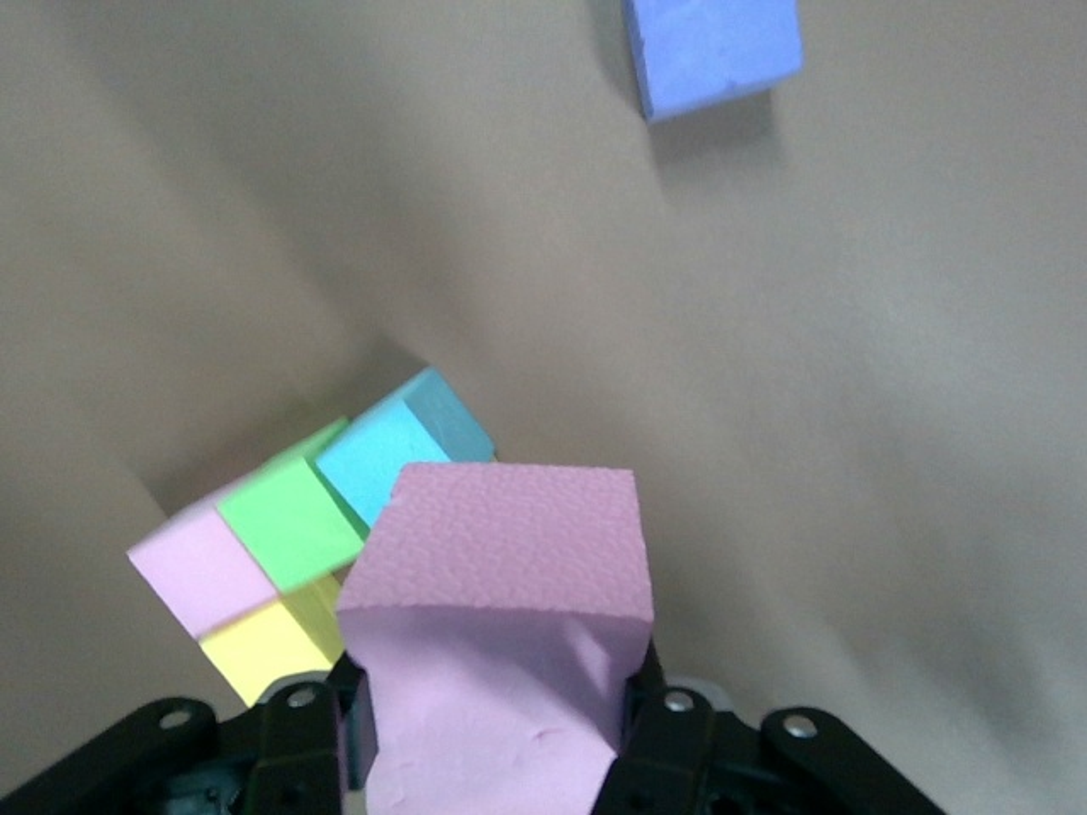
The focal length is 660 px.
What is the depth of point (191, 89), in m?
0.33
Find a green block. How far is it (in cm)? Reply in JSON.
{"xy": [292, 522], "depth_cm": 34.2}
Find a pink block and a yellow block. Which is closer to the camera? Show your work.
Pink block: at (496, 601), depth ≈ 11.9 cm
Yellow block: at (289, 637), depth ≈ 36.7 cm
Depths: 11.9 < 36.7
Closer to the camera: pink block
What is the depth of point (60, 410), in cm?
39.3
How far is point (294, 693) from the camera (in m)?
0.12
